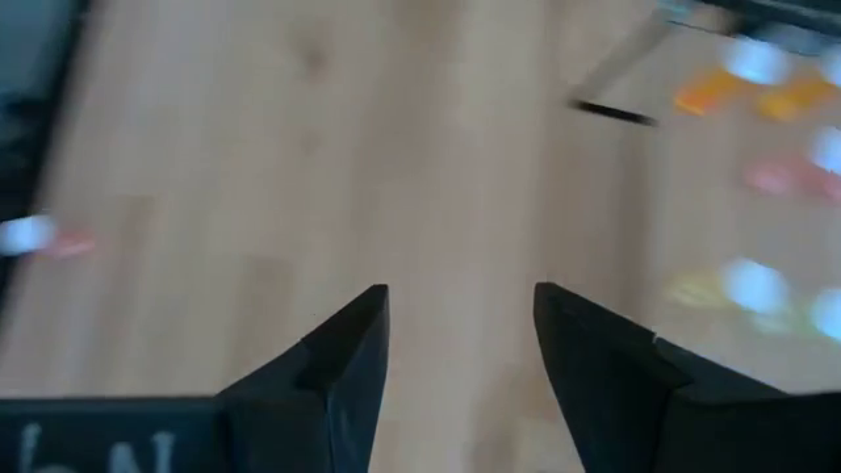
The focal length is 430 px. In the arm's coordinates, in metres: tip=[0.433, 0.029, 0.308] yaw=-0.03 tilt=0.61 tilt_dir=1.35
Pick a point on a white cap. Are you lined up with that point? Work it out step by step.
White cap: pixel (754, 58)
Where the gripper would land if it went straight down: (386, 326)
Gap right in the picture: about 0.221 m
Gap up in the picture: about 0.167 m
Picture right, in the arm's axes = (cos(yaw), sin(yaw)) = (cos(-0.03), sin(-0.03)) = (1.000, -0.030)
Picture up, in the arm's axes = (-sin(yaw), cos(yaw)) = (0.030, 1.000)
Move = gap right * picture right + gap up * picture up = 0.221 * (1.000, -0.030) + 0.167 * (0.030, 1.000) = (0.226, 0.160) m
Goal = tip + move = (0.433, 0.029) + (0.226, 0.160) = (0.659, 0.189) m
Distance to move = sqrt(0.226^2 + 0.160^2) = 0.277 m
Lined up (within 0.02 m)? 0.277 >= 0.02, so no
